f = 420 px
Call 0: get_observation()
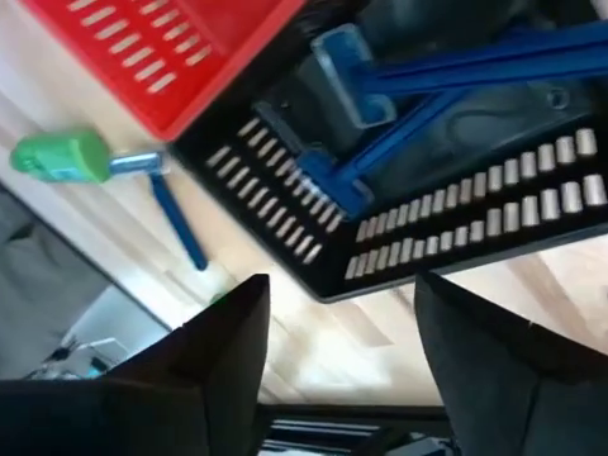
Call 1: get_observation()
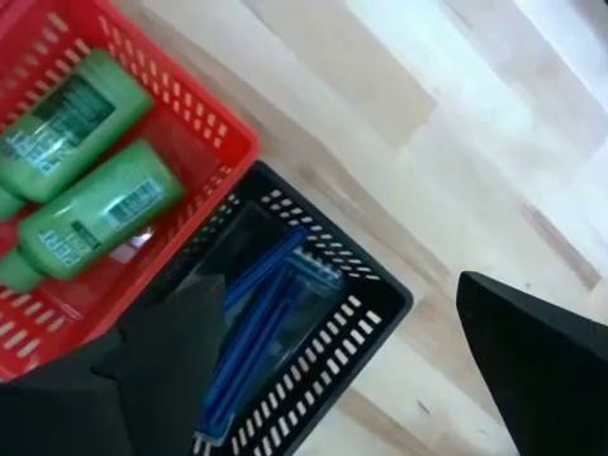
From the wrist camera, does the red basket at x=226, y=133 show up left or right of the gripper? left
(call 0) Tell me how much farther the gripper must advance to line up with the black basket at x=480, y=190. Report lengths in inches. 2.7 inches
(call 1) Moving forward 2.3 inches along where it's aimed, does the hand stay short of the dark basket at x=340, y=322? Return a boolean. true
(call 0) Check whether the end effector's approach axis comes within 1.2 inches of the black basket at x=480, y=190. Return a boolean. false
